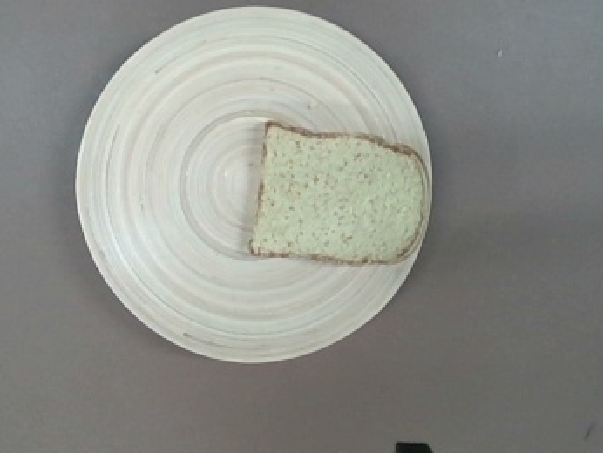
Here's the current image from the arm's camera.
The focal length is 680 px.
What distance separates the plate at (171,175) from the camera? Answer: 0.577 metres.
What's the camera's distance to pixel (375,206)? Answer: 0.575 metres or so.
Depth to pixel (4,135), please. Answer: 0.577 metres, roughly.
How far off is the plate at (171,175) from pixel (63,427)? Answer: Best guess: 0.266 metres.
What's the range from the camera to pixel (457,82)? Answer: I'd say 0.624 metres.
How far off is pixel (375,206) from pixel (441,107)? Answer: I get 0.123 metres.
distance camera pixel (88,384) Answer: Approximately 0.621 metres.
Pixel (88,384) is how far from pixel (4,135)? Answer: roughly 0.243 metres
